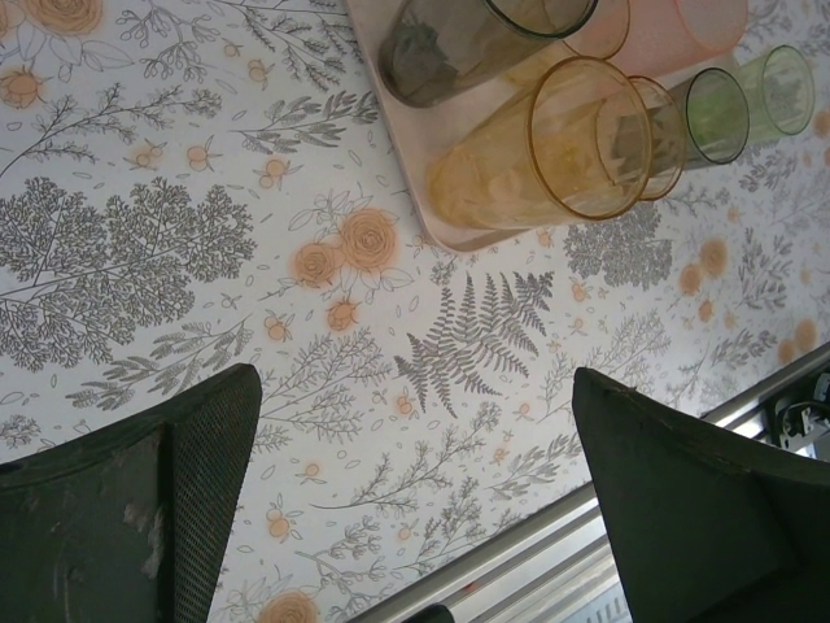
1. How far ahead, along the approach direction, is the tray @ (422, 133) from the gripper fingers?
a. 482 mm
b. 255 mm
b
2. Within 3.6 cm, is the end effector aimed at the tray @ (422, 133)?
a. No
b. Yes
a
